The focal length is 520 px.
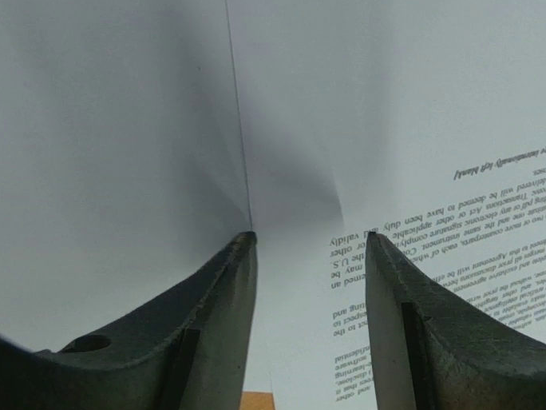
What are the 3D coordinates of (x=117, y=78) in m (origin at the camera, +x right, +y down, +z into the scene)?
(-0.034, -0.028, 0.117)

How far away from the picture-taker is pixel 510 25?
0.479 feet

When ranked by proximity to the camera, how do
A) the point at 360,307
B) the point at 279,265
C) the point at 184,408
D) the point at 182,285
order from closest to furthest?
1. the point at 184,408
2. the point at 182,285
3. the point at 279,265
4. the point at 360,307

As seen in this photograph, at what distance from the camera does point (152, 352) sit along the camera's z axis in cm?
6.9

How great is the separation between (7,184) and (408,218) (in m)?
0.115

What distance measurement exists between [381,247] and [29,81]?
0.088 metres

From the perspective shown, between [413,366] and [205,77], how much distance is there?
0.265 feet

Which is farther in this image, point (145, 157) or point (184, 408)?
point (145, 157)

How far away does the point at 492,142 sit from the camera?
0.166 meters

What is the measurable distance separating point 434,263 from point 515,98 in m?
0.063

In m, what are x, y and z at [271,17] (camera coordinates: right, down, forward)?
(0.000, -0.045, 0.122)

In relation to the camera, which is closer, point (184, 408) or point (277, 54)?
point (184, 408)

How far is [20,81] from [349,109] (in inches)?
3.15

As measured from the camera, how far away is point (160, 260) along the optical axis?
0.469 ft

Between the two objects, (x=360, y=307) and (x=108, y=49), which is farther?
(x=360, y=307)

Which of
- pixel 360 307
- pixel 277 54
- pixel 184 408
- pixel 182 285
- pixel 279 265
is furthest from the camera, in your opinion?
pixel 360 307

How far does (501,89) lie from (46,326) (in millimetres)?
148

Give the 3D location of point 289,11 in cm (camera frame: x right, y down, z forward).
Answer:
(0.4, -4.7, 12.3)

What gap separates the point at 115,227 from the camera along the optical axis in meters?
0.134

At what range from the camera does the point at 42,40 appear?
0.109 meters

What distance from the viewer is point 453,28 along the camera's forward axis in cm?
14.0

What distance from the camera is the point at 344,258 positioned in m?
0.167

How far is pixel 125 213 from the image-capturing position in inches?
5.25
